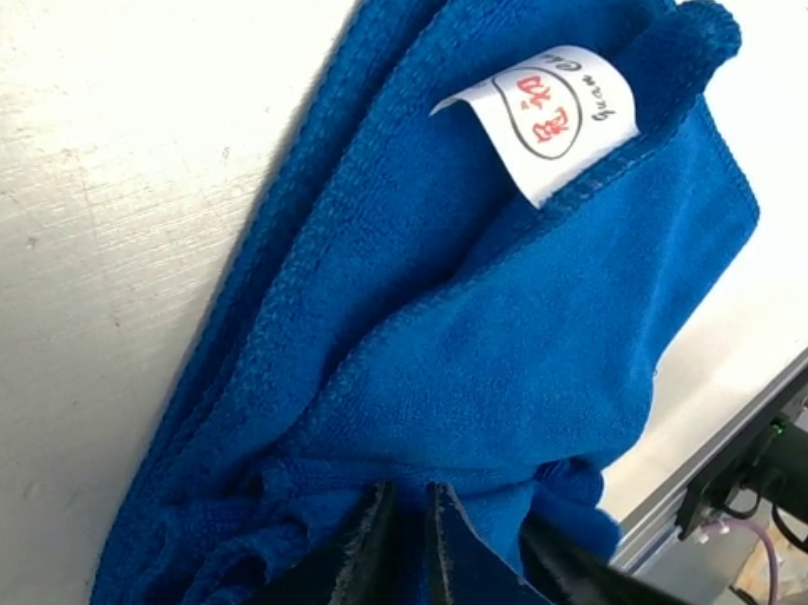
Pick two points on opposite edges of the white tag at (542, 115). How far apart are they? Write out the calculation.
Actual size ≈ 2.2 cm
Opposite edges: (508, 68), (582, 169)
Size in pixels = √((582 - 508)² + (169 - 68)²) = 125 px
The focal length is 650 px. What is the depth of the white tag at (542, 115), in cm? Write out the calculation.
Depth = focal length × actual size / size in pixels = 650 × 2.2 / 125 = 11.4 cm
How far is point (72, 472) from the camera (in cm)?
11.1
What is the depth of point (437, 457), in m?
0.16
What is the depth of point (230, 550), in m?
0.12
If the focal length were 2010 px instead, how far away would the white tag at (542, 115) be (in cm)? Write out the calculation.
Depth = focal length × actual size / size in pixels = 2010 × 2.2 / 125 = 35.4 cm
